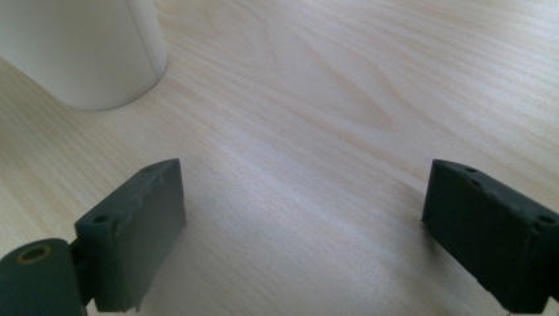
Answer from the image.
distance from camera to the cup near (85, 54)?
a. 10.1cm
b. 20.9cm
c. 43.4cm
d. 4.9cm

a

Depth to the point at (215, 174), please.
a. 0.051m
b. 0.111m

b

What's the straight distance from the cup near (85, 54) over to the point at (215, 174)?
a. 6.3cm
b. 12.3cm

a

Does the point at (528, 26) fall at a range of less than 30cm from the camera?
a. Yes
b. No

a

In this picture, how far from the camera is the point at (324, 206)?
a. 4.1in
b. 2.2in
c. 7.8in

a

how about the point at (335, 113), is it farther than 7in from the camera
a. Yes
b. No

b

